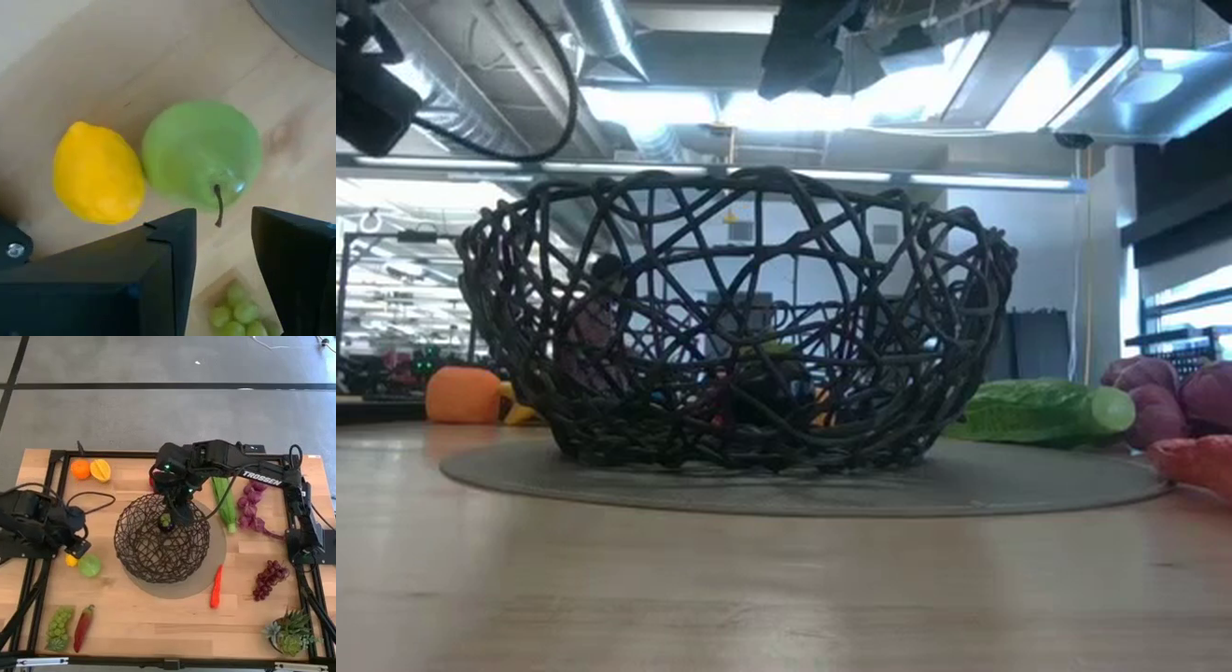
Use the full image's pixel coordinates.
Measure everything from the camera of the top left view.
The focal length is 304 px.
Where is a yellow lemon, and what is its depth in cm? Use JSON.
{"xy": [98, 174], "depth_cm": 16.7}
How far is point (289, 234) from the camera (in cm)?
7.9
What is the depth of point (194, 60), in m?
0.202
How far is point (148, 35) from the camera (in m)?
0.186
